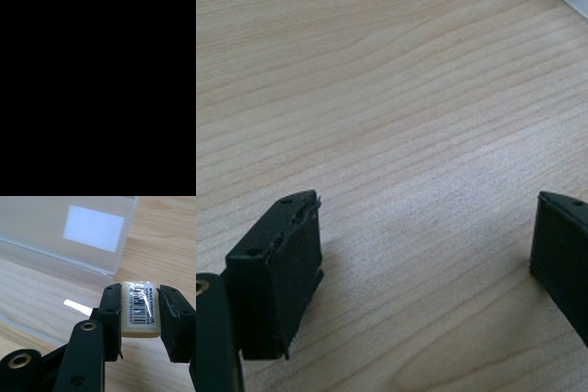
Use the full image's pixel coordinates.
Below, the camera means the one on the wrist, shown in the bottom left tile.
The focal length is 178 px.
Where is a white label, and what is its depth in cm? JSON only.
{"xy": [93, 227], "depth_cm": 16.2}
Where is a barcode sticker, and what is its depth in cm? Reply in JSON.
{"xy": [140, 309], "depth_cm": 9.7}
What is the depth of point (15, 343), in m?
0.144
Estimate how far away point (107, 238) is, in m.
0.161
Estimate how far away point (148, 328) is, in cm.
9.2
